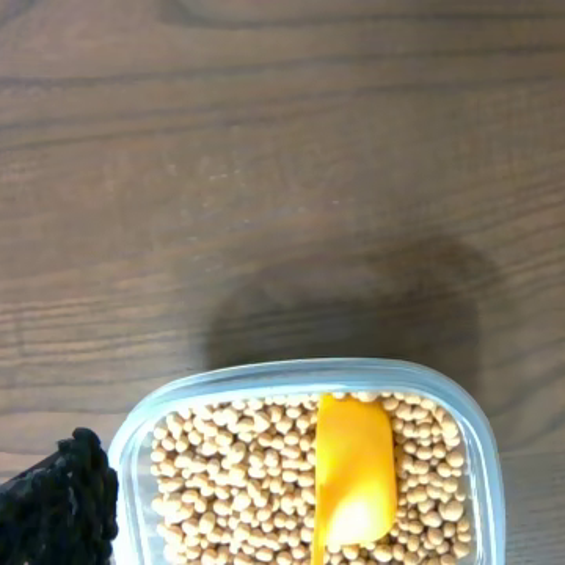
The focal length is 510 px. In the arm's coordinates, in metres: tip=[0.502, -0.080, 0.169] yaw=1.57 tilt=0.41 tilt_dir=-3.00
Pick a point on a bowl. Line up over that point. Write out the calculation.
Bowl: at (311, 375)
Spot straight below the gripper: (365, 359)
Gap right in the image ≈ -0.022 m
Gap up in the image ≈ -0.006 m
Image right, in the arm's axes = (cos(yaw), sin(yaw)) = (cos(1.57), sin(1.57)) = (0.001, 1.000)
Image up, in the arm's axes = (-sin(yaw), cos(yaw)) = (-1.000, 0.001)
Move = gap right · image right + gap up · image up = -0.022 · (0.001, 1.000) + (-0.006) · (-1.000, 0.001) = (0.006, -0.022) m
Target = tip + move = (0.502, -0.080) + (0.006, -0.022) = (0.508, -0.102) m
Length of the move = √(0.006² + (-0.022)²) = 0.023 m
Lined up to begin with (within 0.02 m)? 0.023 ≥ 0.02, so no
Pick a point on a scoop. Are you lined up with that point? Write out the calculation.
Scoop: at (357, 476)
Spot straight below the gripper: (365, 359)
Gap right in the image ≈ -0.003 m
Gap up in the image ≈ -0.047 m
Image right, in the arm's axes = (cos(yaw), sin(yaw)) = (cos(1.57), sin(1.57)) = (0.001, 1.000)
Image up, in the arm's axes = (-sin(yaw), cos(yaw)) = (-1.000, 0.001)
Move = gap right · image right + gap up · image up = -0.003 · (0.001, 1.000) + (-0.047) · (-1.000, 0.001) = (0.047, -0.003) m
Target = tip + move = (0.502, -0.080) + (0.047, -0.003) = (0.549, -0.083) m
Length of the move = √(0.047² + (-0.003)²) = 0.047 m
Lined up (within 0.02 m)? 0.047 ≥ 0.02, so no
